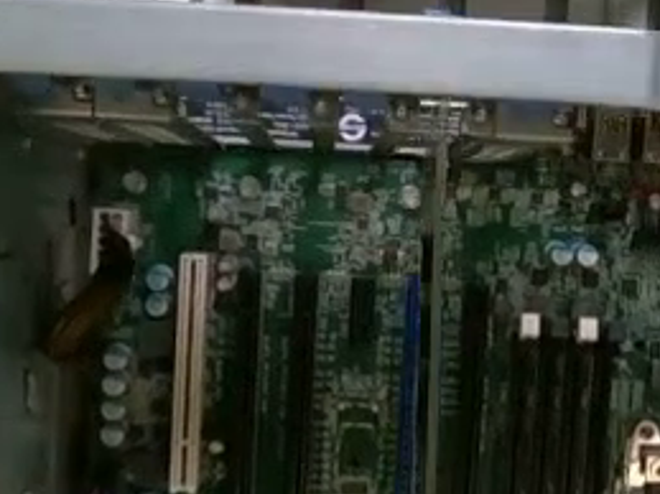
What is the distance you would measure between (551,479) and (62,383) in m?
0.182

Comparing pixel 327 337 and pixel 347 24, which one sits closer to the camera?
pixel 347 24

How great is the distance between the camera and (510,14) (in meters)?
0.386

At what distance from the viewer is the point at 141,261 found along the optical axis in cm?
37.0

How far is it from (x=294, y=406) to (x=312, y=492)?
3.3cm

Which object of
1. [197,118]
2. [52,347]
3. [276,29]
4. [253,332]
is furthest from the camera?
[253,332]

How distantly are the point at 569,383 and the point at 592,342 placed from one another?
1.7 cm

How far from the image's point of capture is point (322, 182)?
14.53 inches

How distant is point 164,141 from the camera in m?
0.342

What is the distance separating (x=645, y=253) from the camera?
14.60 inches

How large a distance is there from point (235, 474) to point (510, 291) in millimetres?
123

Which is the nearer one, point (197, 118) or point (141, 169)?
point (197, 118)

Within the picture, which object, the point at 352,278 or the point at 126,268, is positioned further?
the point at 352,278

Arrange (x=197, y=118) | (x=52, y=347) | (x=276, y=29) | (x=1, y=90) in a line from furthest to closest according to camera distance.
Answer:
(x=52, y=347)
(x=197, y=118)
(x=1, y=90)
(x=276, y=29)

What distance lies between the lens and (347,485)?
0.372m

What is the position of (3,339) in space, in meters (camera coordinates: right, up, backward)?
(-0.093, -0.027, -0.287)

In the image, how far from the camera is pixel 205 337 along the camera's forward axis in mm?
364

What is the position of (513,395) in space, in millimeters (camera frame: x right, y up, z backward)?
(68, -55, -370)

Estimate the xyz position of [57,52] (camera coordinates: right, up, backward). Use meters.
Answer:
(-0.058, 0.042, -0.215)

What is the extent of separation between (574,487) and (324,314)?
0.114m

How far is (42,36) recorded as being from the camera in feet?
0.707

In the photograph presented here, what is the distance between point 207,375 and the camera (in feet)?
1.211

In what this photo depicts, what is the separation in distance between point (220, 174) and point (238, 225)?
20 millimetres
